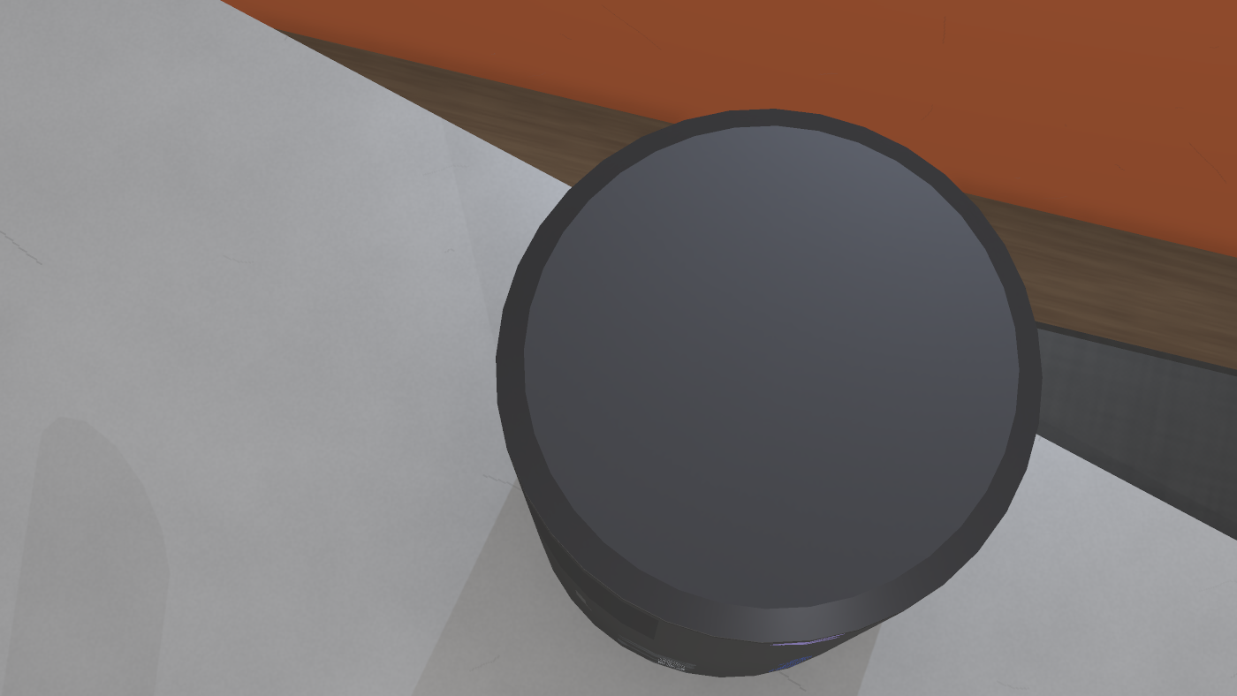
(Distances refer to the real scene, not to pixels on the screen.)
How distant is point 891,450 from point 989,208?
1.006 meters

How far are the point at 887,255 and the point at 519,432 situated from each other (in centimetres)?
5.5

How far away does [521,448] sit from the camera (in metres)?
0.236

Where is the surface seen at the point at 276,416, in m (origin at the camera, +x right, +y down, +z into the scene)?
(-0.067, 0.013, 0.347)

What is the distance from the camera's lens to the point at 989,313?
0.238 meters

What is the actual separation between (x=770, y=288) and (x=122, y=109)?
0.177 m

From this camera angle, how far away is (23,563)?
341 millimetres

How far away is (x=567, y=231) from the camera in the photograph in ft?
0.789

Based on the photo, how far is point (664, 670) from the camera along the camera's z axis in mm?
336

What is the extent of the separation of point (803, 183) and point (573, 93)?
98.7cm

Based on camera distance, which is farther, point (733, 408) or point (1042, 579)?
point (1042, 579)

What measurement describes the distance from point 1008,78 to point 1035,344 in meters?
0.809

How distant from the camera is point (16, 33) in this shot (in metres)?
0.365

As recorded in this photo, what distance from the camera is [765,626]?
23.1cm

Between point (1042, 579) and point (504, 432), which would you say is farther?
point (1042, 579)

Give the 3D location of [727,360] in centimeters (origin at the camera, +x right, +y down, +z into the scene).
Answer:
(1.5, 0.2, 23.6)

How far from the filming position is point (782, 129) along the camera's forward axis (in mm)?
244

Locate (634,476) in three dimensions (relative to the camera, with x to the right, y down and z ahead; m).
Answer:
(0.002, 0.017, 0.233)

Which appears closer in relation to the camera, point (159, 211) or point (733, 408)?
point (733, 408)

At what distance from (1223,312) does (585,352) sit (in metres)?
1.041

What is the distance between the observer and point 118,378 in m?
0.349
